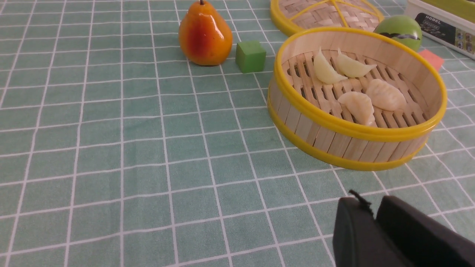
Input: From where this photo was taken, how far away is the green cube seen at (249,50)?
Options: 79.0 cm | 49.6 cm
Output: 49.6 cm
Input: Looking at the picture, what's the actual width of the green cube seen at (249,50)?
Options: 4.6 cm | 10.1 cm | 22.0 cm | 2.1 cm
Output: 4.6 cm
